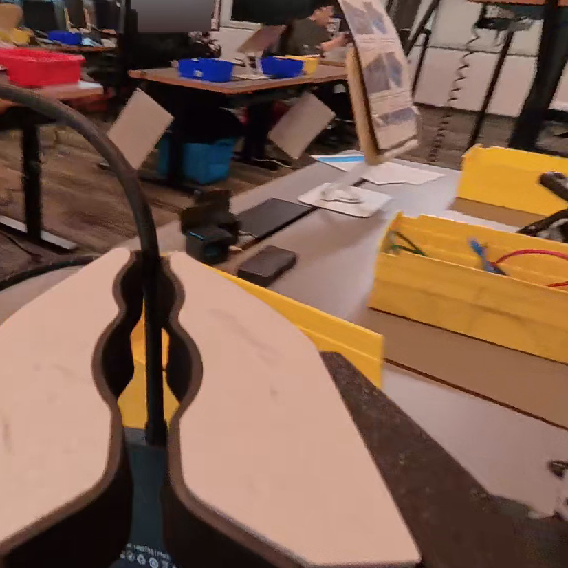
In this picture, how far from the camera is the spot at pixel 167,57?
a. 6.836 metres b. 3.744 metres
b. 3.744 metres

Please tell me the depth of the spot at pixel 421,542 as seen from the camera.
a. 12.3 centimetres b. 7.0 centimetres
b. 7.0 centimetres

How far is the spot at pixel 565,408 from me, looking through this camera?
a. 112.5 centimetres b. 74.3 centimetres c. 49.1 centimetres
b. 74.3 centimetres

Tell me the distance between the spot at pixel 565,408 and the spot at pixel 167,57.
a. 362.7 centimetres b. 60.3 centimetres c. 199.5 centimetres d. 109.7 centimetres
a. 362.7 centimetres

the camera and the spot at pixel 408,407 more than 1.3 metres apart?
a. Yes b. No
b. No

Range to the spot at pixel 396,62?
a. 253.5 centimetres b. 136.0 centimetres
b. 136.0 centimetres

